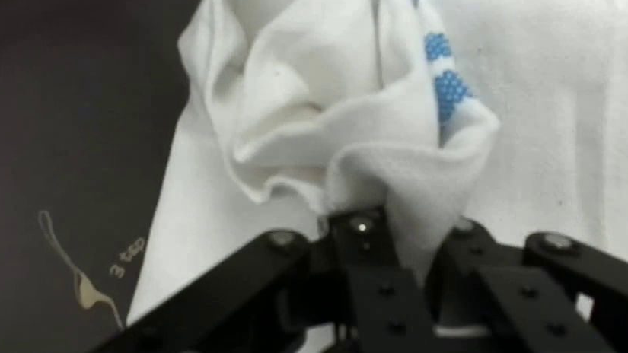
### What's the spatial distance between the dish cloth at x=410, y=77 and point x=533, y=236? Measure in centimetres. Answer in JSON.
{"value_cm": 4.9}

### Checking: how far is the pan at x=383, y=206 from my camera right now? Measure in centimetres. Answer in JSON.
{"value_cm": null}

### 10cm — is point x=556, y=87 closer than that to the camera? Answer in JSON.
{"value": false}

